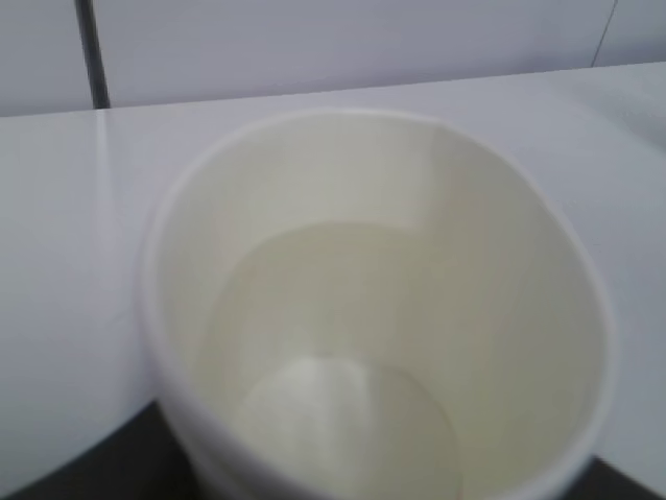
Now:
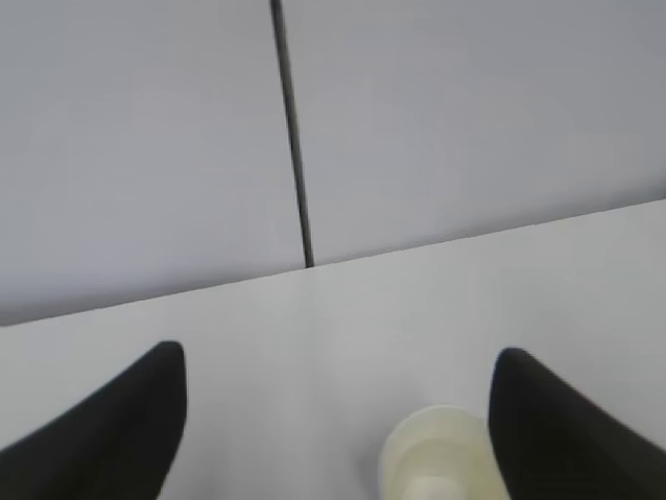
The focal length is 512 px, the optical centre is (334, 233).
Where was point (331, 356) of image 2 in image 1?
[122, 207]
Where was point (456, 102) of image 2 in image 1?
out of view
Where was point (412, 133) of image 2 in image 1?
out of view
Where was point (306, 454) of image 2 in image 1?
[31, 361]
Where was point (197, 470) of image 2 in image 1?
out of view
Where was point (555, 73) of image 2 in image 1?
out of view
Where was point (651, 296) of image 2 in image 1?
[608, 140]
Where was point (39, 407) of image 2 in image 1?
out of view
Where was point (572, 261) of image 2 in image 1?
[498, 110]
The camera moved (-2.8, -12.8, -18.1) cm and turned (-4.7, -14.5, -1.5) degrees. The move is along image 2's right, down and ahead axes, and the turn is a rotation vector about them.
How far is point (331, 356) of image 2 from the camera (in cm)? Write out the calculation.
In image 1: (122, 207)
Lens distortion: small
With the camera's turn undone = (122, 207) rotated by (4.7, 14.5, 1.5) degrees = (262, 164)
Shift in y = 164 - 356 = -192 px
Pixels from centre = 164 - 233 = -69 px
Depth = (focal length * move down - pixels from centre * move ahead) / shift = (512 * (-12.8) - (-69) * (-18.1)) / (-192) = (-6553.6 - 1248.9) / (-192) = -7802.5 / (-192) = 40.6 cm
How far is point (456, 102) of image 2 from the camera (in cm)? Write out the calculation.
In image 1: out of view, so can't triangulate
Depth ~ 40.7 cm
